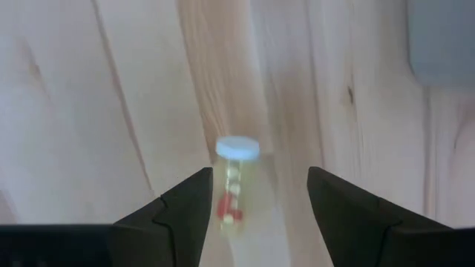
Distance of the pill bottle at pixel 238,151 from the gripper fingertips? 4.5 cm
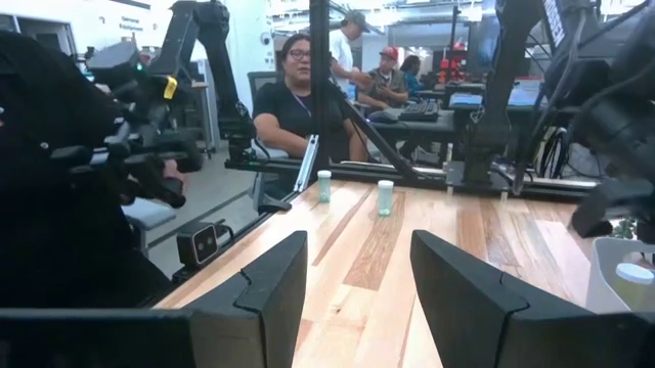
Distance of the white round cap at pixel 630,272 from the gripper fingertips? 35.2 cm
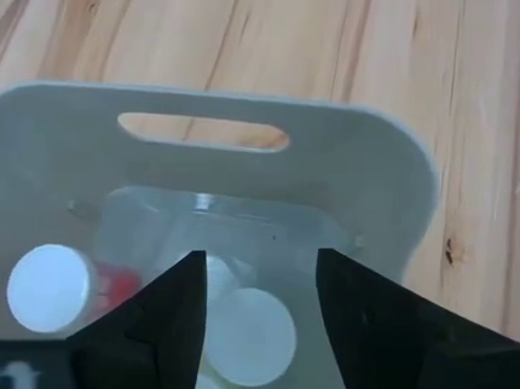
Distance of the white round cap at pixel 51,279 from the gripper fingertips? 6.7 cm
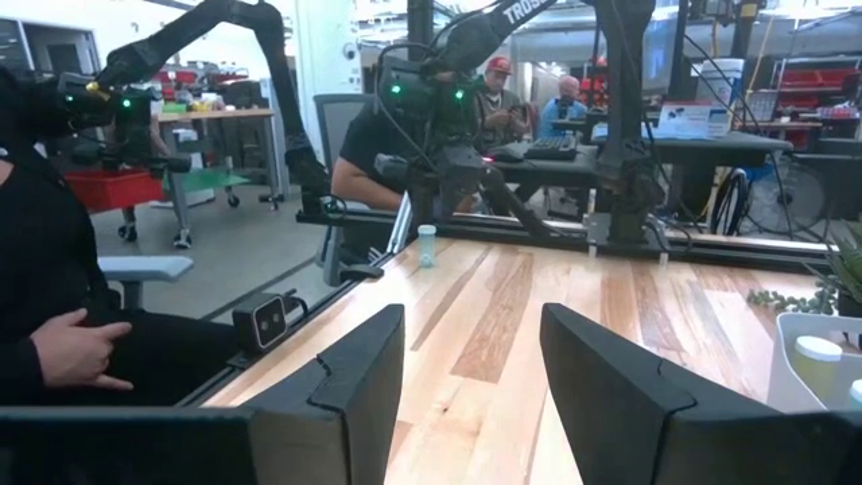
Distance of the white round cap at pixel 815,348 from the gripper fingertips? 34.9 cm
